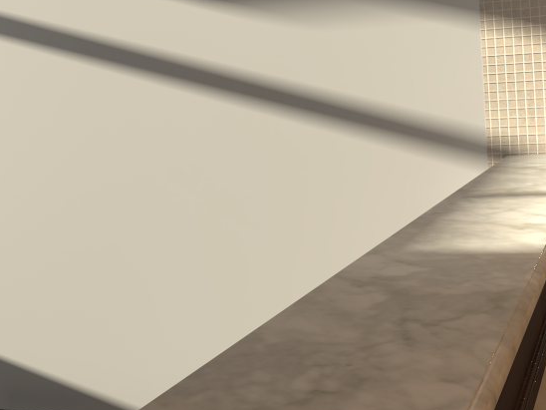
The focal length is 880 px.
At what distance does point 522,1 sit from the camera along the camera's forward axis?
3.12 m

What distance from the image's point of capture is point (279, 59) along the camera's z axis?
139 inches

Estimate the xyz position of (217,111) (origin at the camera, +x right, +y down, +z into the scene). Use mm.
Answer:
(-228, -389, 3656)

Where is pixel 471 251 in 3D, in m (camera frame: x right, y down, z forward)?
(0.33, 0.08, 1.47)

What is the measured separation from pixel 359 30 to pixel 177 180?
39.8 inches

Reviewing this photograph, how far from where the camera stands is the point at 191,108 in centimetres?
370

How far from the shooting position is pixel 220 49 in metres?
3.61

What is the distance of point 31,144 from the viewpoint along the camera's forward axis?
403 centimetres

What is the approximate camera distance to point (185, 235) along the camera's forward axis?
379 cm

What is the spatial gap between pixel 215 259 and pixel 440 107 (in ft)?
3.79

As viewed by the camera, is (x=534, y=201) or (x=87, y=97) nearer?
(x=534, y=201)

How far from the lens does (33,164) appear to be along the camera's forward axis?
13.3 ft

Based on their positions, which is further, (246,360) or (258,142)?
(258,142)

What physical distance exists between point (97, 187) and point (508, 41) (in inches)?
74.0

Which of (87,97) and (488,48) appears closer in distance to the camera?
(488,48)

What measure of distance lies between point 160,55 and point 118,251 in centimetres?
88

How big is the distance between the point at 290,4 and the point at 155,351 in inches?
62.9

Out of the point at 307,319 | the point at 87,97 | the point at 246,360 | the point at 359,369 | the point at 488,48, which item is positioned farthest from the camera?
the point at 87,97

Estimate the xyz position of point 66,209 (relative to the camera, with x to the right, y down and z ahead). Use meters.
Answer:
(-0.91, 0.02, 4.01)

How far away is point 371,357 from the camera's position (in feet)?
3.10

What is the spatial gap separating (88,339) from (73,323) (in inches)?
3.9

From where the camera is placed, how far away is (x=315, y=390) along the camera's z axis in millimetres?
860

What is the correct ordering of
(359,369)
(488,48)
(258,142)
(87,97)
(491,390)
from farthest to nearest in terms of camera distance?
(87,97), (258,142), (488,48), (359,369), (491,390)
